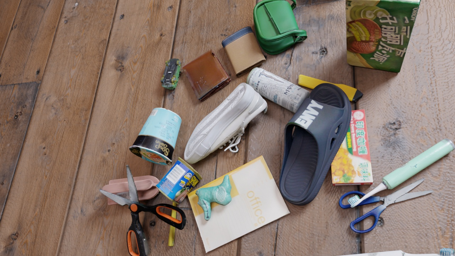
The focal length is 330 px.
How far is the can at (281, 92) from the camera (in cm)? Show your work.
Edges: (248, 74), (302, 102)
Real size ≈ 14.3 cm
Size in pixels = √((302 - 248)² + (102 - 74)²) = 61 px
Distance from the camera = focal length · real size / size in pixels = 330 · 14.3 / 61 = 77.4 cm
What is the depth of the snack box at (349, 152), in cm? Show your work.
Edges: (352, 110), (358, 185)
Real size ≈ 15.6 cm
Size in pixels = √((358 - 352)² + (185 - 110)²) = 75 px
Distance from the camera = focal length · real size / size in pixels = 330 · 15.6 / 75 = 68.6 cm
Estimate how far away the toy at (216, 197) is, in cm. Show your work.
Edges: (197, 203), (231, 186)
Real size ≈ 8.6 cm
Size in pixels = √((231 - 197)² + (203 - 186)²) = 38 px
Distance from the camera = focal length · real size / size in pixels = 330 · 8.6 / 38 = 74.7 cm
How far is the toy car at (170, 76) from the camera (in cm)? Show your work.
Edges: (175, 58), (167, 89)
Real size ≈ 8.9 cm
Size in pixels = √((175 - 167)² + (89 - 58)²) = 32 px
Distance from the camera = focal length · real size / size in pixels = 330 · 8.9 / 32 = 91.8 cm
